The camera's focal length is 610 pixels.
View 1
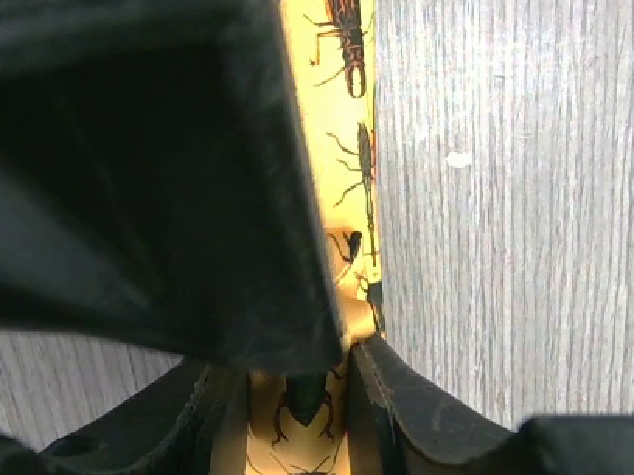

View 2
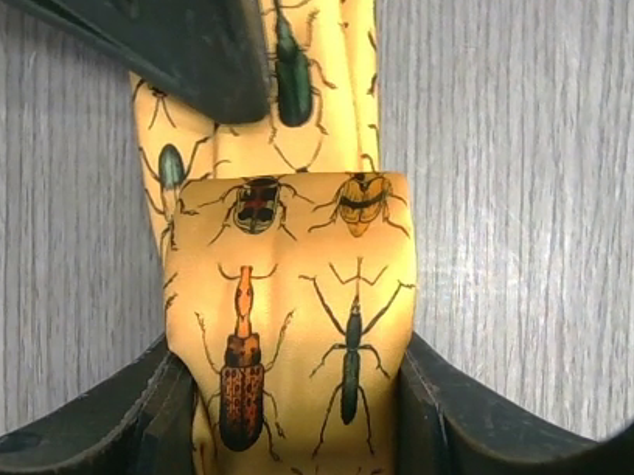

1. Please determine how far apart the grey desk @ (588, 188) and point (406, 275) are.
74 millimeters
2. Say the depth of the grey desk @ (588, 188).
156 millimeters
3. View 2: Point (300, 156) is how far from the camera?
138 millimeters
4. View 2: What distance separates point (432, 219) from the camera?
155 millimeters
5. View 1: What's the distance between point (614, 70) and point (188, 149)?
132 millimeters
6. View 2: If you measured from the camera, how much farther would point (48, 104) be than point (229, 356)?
49 millimeters
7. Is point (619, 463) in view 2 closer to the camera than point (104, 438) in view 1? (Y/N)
Y
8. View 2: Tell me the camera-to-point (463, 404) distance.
87 millimeters
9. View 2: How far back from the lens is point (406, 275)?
109 millimeters
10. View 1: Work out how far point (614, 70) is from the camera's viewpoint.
145 millimeters
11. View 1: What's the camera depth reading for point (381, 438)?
75 millimeters
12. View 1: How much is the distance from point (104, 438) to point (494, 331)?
116 millimeters
